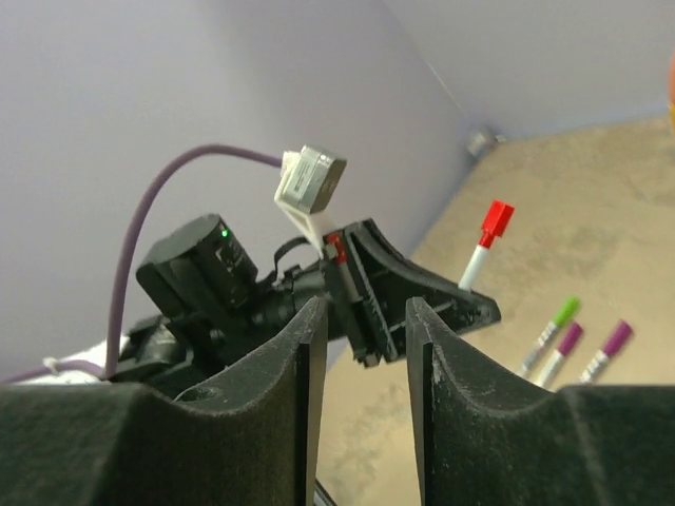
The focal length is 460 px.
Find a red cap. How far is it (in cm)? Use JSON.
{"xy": [501, 211], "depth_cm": 31.2}
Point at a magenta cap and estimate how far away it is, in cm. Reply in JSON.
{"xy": [618, 337], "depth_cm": 46.9}
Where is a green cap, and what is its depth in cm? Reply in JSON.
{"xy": [572, 305], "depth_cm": 53.9}
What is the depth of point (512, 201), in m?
0.77
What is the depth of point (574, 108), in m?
0.77
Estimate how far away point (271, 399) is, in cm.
7.0
